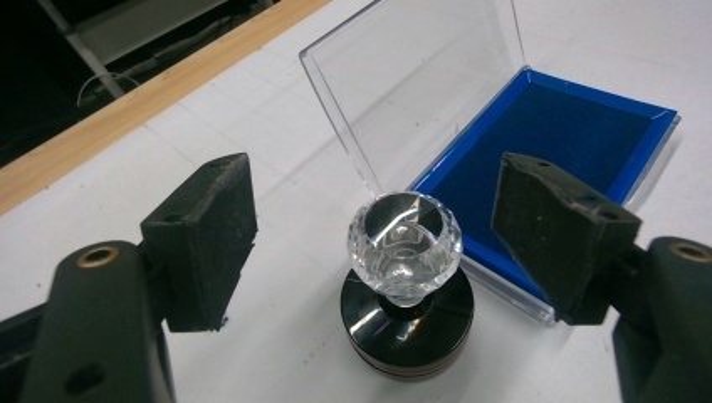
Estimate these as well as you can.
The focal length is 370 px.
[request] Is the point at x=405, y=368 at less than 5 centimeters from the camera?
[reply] No
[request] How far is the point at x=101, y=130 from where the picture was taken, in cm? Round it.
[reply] 32 centimeters
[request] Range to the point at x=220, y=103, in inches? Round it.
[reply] 11 inches
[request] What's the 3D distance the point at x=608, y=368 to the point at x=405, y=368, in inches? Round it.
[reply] 3 inches
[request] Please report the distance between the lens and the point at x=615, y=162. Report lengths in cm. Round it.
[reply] 18 centimeters
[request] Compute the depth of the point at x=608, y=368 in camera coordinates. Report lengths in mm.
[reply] 138 millimeters
